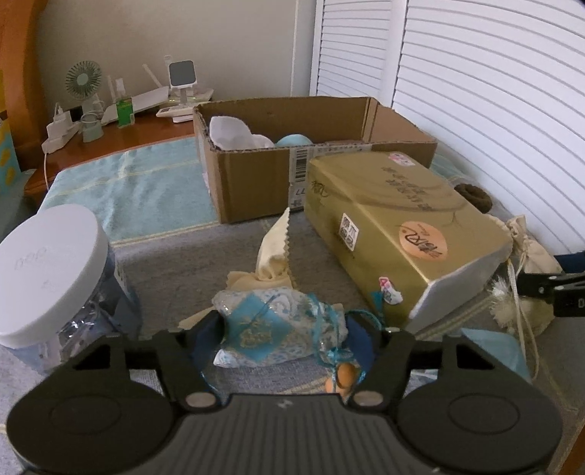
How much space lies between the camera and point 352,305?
0.18 metres

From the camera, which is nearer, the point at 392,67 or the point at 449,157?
the point at 449,157

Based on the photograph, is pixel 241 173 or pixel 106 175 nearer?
pixel 241 173

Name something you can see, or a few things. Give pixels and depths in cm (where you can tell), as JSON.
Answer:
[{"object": "white round lid", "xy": [40, 275]}, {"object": "grey blanket", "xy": [173, 267], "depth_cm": 19.7}, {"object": "small blue-and-white patterned fabric pouch", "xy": [276, 330], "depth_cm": 12.9}, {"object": "open brown cardboard box", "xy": [257, 176], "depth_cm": 20.8}, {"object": "gold-wrapped rectangular tissue pack", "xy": [398, 225], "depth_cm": 14.9}]

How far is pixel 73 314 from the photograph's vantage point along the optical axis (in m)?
0.10

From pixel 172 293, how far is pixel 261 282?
0.230ft

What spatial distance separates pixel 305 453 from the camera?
4.0cm

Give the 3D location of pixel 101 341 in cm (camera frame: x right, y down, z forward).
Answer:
(-6.6, 3.6, 7.7)

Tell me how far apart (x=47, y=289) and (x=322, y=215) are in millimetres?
184

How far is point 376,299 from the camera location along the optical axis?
0.17 m

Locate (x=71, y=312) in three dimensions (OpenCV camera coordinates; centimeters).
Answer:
(-9.9, 3.3, 9.6)

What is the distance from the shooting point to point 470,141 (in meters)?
0.35

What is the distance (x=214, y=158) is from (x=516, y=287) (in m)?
0.25

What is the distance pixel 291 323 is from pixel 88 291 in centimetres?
9.9

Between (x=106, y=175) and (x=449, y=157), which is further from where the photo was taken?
(x=449, y=157)

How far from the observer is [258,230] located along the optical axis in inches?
9.13

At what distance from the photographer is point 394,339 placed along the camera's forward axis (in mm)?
92

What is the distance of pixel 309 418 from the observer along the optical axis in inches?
1.97
